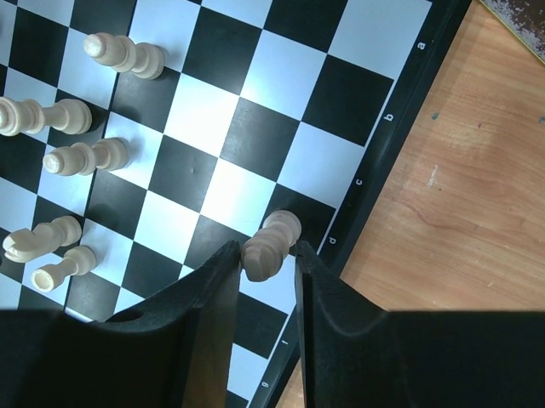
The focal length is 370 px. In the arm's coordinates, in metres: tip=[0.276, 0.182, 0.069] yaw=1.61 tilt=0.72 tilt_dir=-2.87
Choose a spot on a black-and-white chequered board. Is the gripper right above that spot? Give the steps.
Black-and-white chequered board: pixel (249, 129)
Where the gripper would land: (267, 249)
Gap right in the picture ≈ -0.016 m
Gap up in the picture ≈ 0.049 m
Picture right, in the arm's axes = (cos(yaw), sin(yaw)) = (cos(1.61), sin(1.61)) = (-0.039, 0.999)
Picture up, in the arm's axes = (-sin(yaw), cos(yaw)) = (-0.999, -0.039)
Move = gap right × picture right + gap up × picture up = -0.016 × (-0.039, 0.999) + 0.049 × (-0.999, -0.039) = (-0.048, -0.018) m
Goal = tip + move = (0.276, 0.182) + (-0.048, -0.018) = (0.228, 0.164) m
Length of the move = √((-0.048)² + (-0.018)²) = 0.051 m
Lined up (within 0.02 m)? 0.051 ≥ 0.02, so no
